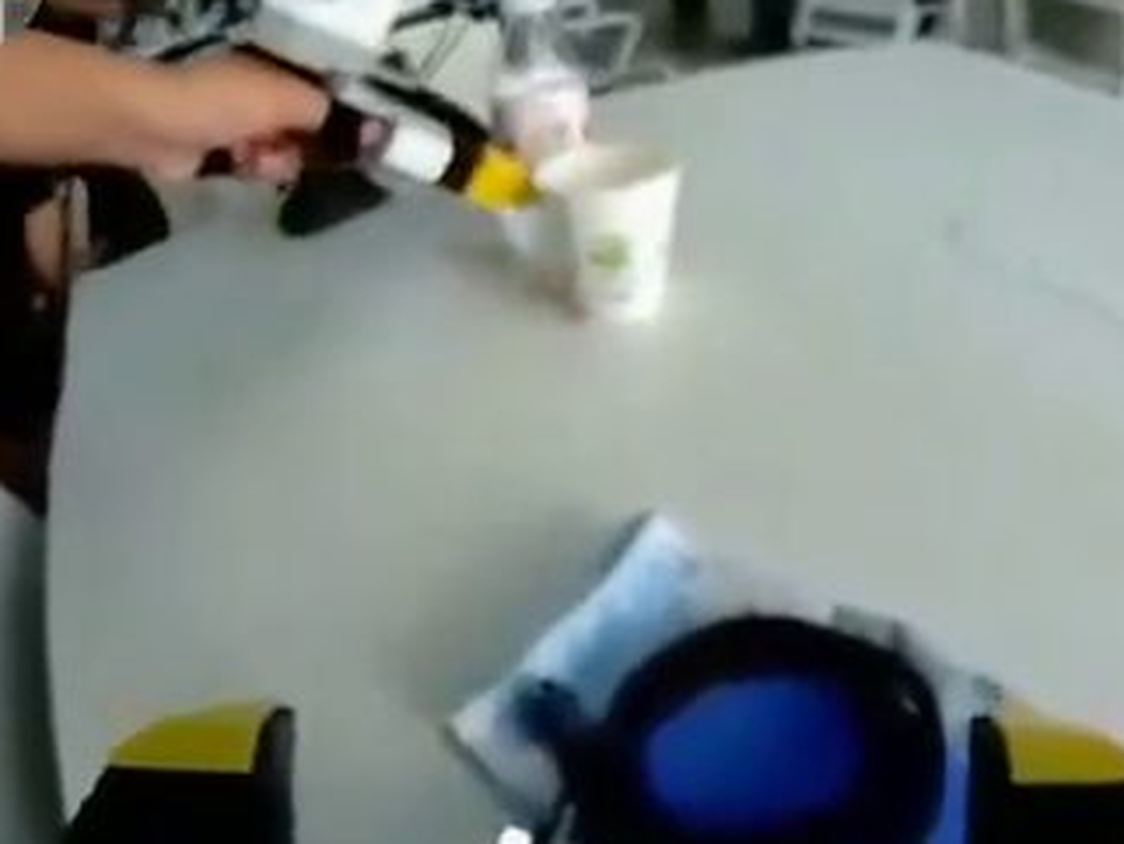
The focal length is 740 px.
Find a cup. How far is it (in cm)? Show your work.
Position in the image: (628, 267)
Edges: (558, 232), (670, 232)
Span in the image = 670 - 558 = 112 px
True span: about 5.8 cm
Distance = focal length * true span / span in the image = 740 * 5.8 / 112 = 38.3 cm
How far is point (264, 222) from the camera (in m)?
0.58
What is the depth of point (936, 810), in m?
0.17
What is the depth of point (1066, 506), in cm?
27.1
